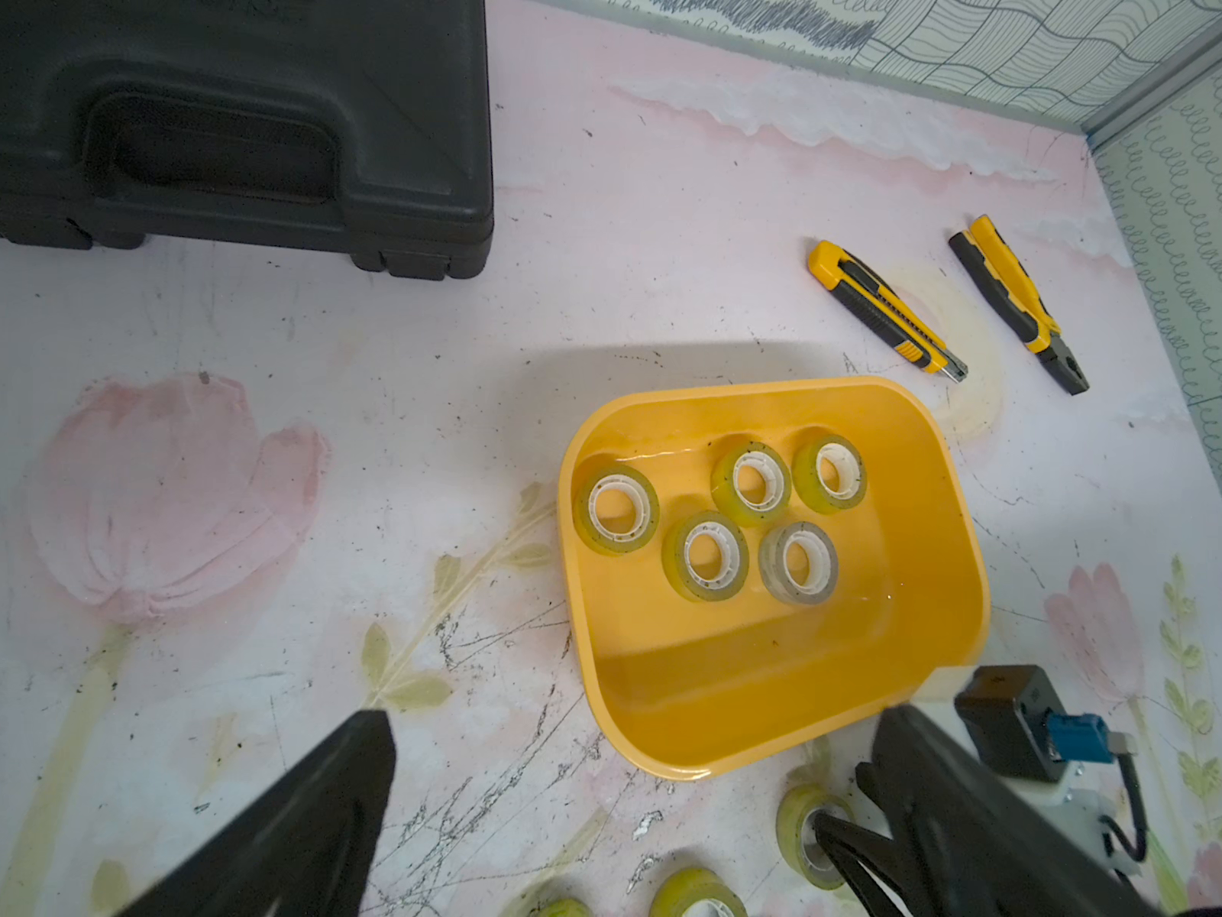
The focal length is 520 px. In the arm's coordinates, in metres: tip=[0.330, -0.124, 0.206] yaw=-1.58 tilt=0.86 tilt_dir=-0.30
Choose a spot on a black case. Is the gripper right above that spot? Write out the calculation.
Black case: at (264, 122)
Where the gripper would land: (520, 677)
Gap right in the image ≈ -0.140 m
Gap up in the image ≈ 0.227 m
Image right, in the arm's axes = (cos(yaw), sin(yaw)) = (cos(-1.58), sin(-1.58)) = (-0.009, -1.000)
Image up, in the arm's axes = (-sin(yaw), cos(yaw)) = (1.000, -0.009)
Move = gap right * image right + gap up * image up = -0.140 * (-0.009, -1.000) + 0.227 * (1.000, -0.009) = (0.228, 0.138) m
Target = tip + move = (0.330, -0.124) + (0.228, 0.138) = (0.558, 0.014) m
Distance to move = sqrt(0.228^2 + 0.138^2) = 0.267 m
Lined up (within 0.02 m)? 0.267 >= 0.02, so no
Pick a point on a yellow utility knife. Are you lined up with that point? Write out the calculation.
Yellow utility knife: at (845, 275)
Where the gripper would land: (520, 677)
Gap right in the image ≈ 0.221 m
Gap up in the image ≈ 0.261 m
Image right, in the arm's axes = (cos(yaw), sin(yaw)) = (cos(-1.58), sin(-1.58)) = (-0.009, -1.000)
Image up, in the arm's axes = (-sin(yaw), cos(yaw)) = (1.000, -0.009)
Move = gap right * image right + gap up * image up = 0.221 * (-0.009, -1.000) + 0.261 * (1.000, -0.009) = (0.259, -0.223) m
Target = tip + move = (0.330, -0.124) + (0.259, -0.223) = (0.589, -0.347) m
Distance to move = sqrt(0.259^2 + (-0.223)^2) = 0.342 m
Lined up (within 0.02 m)? 0.342 >= 0.02, so no
